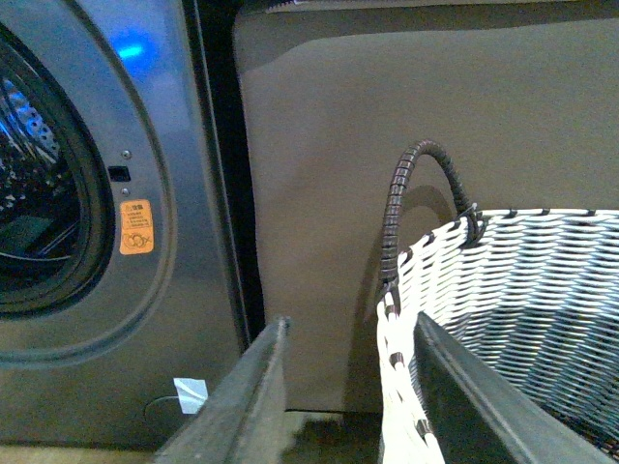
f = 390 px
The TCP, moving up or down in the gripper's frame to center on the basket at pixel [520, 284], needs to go 17.1 cm down.
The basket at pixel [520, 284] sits 36.3 cm from the gripper's fingertips.
